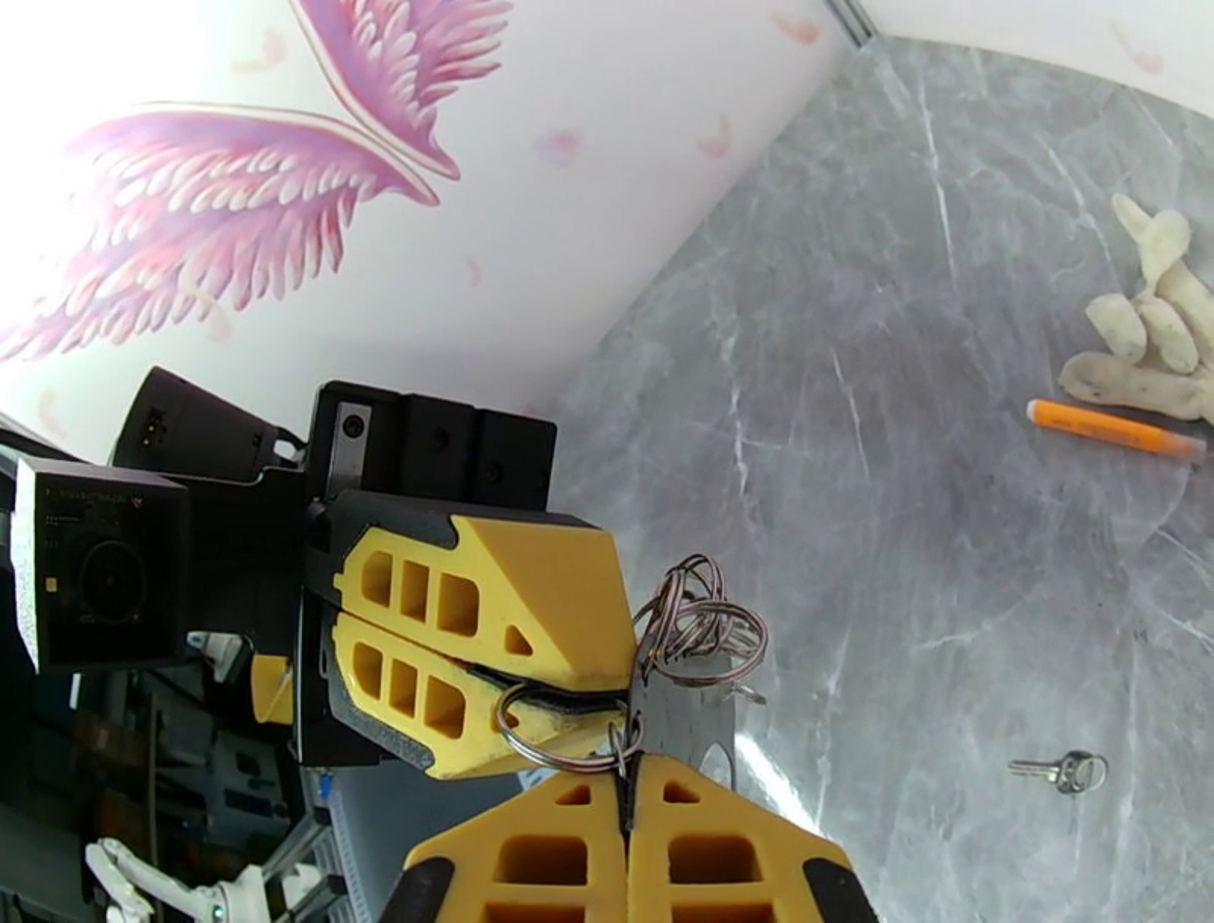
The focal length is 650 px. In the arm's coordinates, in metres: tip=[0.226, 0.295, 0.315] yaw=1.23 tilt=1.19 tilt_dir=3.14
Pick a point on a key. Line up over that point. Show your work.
Key: pixel (1081, 770)
Going straight down, the gripper lands at: (969, 784)
Offset right in the picture ≈ 0.069 m
Offset up in the picture ≈ -0.013 m, after correcting for the viewing angle (in raw pixels, the point is above the landing spot)
Picture right, in the arm's axes = (cos(yaw), sin(yaw)) = (cos(1.23), sin(1.23)) = (0.334, 0.942)
Picture up, in the arm's axes = (-sin(yaw), cos(yaw)) = (-0.942, 0.334)
Move = offset right × picture right + offset up × picture up = 0.069 × (0.334, 0.942) + (-0.013) × (-0.942, 0.334) = (0.035, 0.061) m
Goal = tip + move = (0.226, 0.295) + (0.035, 0.061) = (0.261, 0.356) m
Length of the move = √(0.035² + 0.061²) = 0.070 m
Lined up before the move (within 0.02 m)? 0.070 ≥ 0.02, so no
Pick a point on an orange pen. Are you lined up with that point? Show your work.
Orange pen: pixel (1081, 421)
Going straight down, the gripper lands at: (969, 784)
Offset right in the picture ≈ 0.125 m
Offset up in the picture ≈ 0.186 m
Picture right, in the arm's axes = (cos(yaw), sin(yaw)) = (cos(1.23), sin(1.23)) = (0.334, 0.942)
Picture up, in the arm's axes = (-sin(yaw), cos(yaw)) = (-0.942, 0.334)
Move = offset right × picture right + offset up × picture up = 0.125 × (0.334, 0.942) + 0.186 × (-0.942, 0.334) = (-0.133, 0.180) m
Goal = tip + move = (0.226, 0.295) + (-0.133, 0.180) = (0.093, 0.475) m
Length of the move = √((-0.133)² + 0.180²) = 0.224 m
Lined up (within 0.02 m)? 0.224 ≥ 0.02, so no
